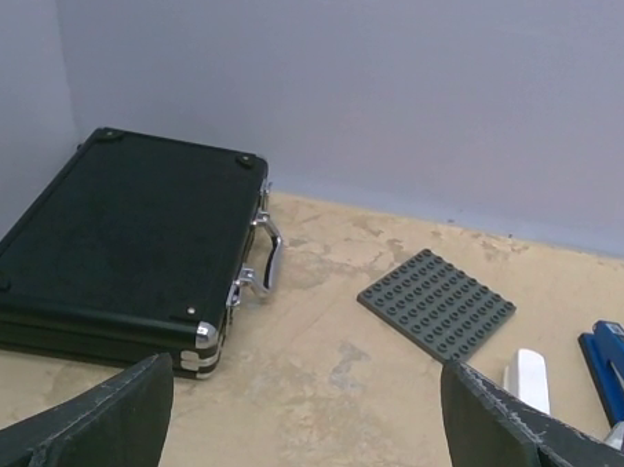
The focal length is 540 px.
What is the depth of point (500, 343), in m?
0.56
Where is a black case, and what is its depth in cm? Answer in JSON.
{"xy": [121, 269], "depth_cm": 45.9}
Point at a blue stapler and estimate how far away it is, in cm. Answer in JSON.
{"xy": [610, 351], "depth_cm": 52.9}
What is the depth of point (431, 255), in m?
0.63
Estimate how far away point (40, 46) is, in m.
0.59
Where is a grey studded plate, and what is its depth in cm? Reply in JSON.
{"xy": [427, 299], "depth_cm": 57.4}
